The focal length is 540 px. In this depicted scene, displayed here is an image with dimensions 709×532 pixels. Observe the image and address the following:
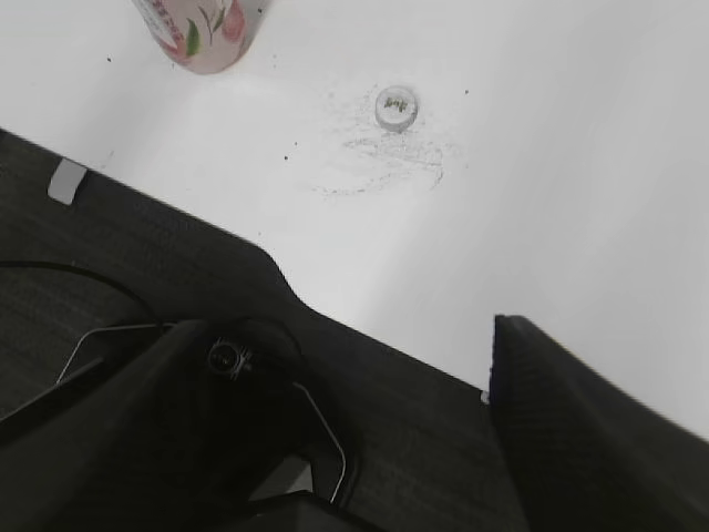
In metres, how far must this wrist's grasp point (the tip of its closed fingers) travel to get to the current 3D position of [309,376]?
1.04

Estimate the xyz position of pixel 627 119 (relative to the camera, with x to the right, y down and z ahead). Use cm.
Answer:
(19.2, -9.0, 39.0)

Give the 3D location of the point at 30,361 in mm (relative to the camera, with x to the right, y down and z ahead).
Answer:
(-713, 254, 1196)

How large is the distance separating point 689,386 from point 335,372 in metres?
0.83

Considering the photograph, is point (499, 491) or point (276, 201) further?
point (499, 491)

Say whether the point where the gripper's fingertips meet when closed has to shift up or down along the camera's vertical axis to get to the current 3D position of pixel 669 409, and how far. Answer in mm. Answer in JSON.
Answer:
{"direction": "down", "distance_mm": 80}

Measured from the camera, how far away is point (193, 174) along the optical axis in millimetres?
404

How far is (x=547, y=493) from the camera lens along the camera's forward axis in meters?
0.09

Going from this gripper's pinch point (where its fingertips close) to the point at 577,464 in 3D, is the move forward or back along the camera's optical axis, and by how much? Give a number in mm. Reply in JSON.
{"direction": "back", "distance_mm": 42}

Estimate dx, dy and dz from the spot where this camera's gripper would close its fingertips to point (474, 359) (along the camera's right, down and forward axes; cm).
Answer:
(8.0, 5.1, 24.4)

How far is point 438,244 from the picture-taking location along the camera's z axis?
15.05 inches

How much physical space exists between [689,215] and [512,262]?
0.406 feet

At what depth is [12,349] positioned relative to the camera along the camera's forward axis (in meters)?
1.20

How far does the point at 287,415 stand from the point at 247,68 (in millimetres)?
803

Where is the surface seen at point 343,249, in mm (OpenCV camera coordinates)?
(-10, 3, 385)

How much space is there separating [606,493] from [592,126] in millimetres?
366

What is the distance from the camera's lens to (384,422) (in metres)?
1.10

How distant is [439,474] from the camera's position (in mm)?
1072

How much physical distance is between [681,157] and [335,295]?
10.23 inches

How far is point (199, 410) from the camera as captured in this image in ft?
0.37

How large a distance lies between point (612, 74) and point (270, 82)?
250 mm

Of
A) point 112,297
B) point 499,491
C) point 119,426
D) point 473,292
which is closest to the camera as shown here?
point 119,426

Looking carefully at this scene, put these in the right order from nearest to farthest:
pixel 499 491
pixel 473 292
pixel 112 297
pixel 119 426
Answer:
pixel 119 426 → pixel 473 292 → pixel 499 491 → pixel 112 297

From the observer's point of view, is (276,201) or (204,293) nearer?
(276,201)

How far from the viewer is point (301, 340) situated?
3.757ft

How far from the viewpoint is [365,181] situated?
1.294 feet

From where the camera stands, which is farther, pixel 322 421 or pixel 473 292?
pixel 322 421
